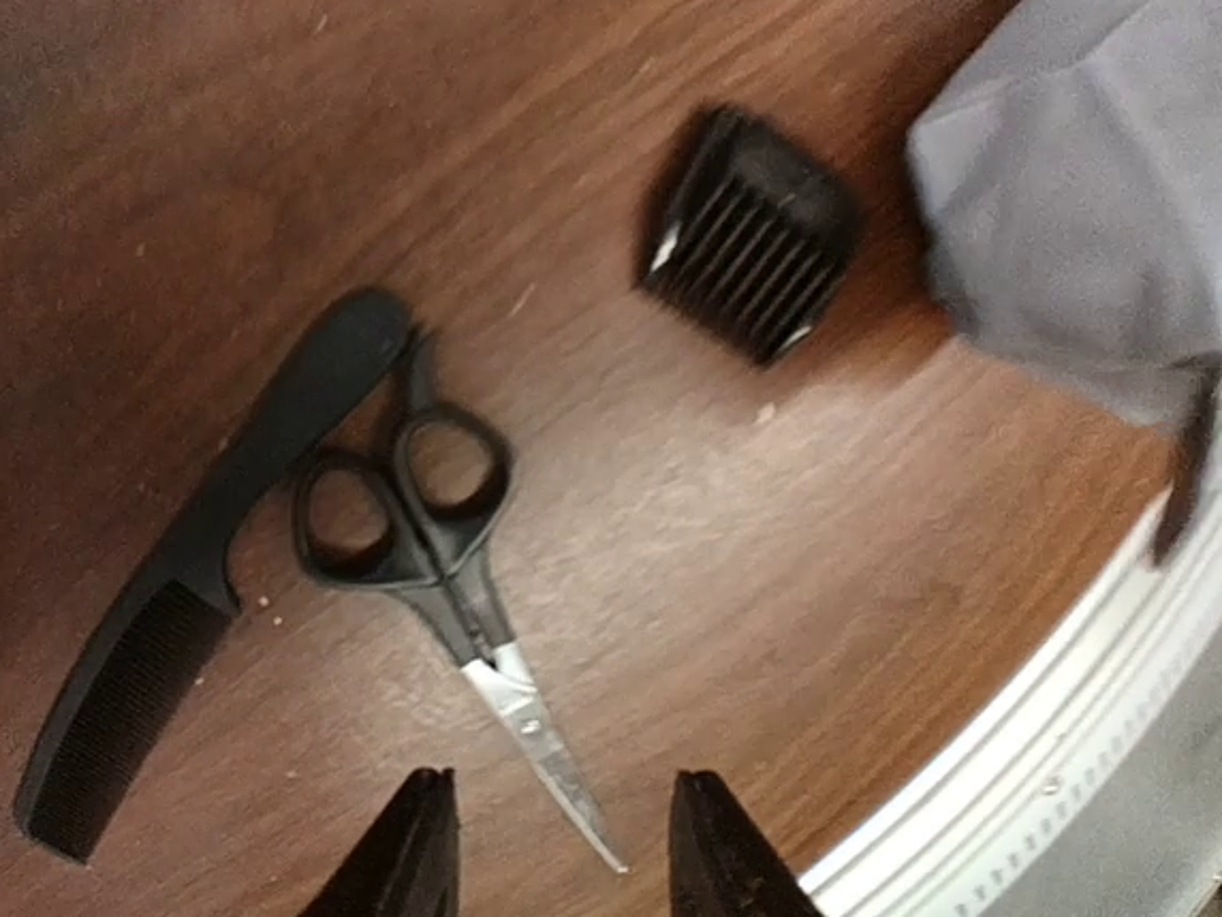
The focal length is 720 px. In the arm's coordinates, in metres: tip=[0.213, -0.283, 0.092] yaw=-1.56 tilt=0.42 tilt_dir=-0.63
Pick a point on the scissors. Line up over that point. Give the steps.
Scissors: pixel (426, 558)
Spot straight below the gripper: (482, 621)
Gap right in the image ≈ -0.013 m
Gap up in the image ≈ 0.016 m
Image right, in the arm's axes = (cos(yaw), sin(yaw)) = (cos(-1.56), sin(-1.56)) = (0.011, -1.000)
Image up, in the arm's axes = (-sin(yaw), cos(yaw)) = (1.000, 0.011)
Move = gap right × image right + gap up × image up = -0.013 × (0.011, -1.000) + 0.016 × (1.000, 0.011) = (0.016, 0.013) m
New position = tip + move = (0.213, -0.283) + (0.016, 0.013) = (0.229, -0.270) m
Length of the move = √(0.016² + 0.013²) = 0.021 m
Lined up before moving (within 0.02 m)? 0.021 ≥ 0.02, so no
